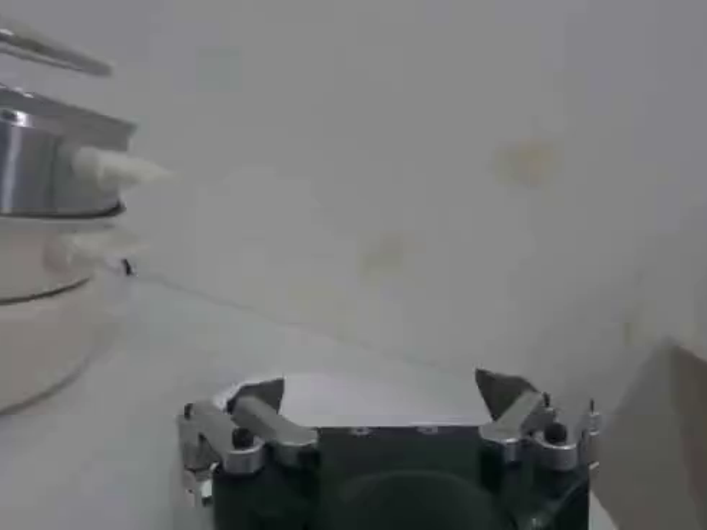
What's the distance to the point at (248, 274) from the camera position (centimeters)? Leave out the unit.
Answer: 71.9
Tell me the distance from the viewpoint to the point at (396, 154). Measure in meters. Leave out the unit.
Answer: 0.687
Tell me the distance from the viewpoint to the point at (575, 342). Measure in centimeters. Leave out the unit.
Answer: 70.7
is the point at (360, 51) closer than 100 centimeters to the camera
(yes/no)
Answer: yes
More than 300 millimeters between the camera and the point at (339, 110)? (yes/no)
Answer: yes
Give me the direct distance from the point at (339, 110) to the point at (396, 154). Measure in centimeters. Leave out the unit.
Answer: 10.3
